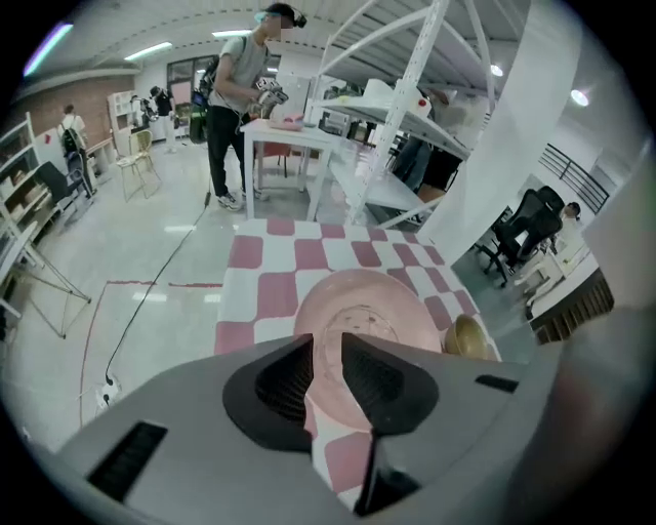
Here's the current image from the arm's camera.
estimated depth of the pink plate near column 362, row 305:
27 centimeters
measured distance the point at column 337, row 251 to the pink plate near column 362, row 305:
13 centimeters
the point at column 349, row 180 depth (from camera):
78 centimeters
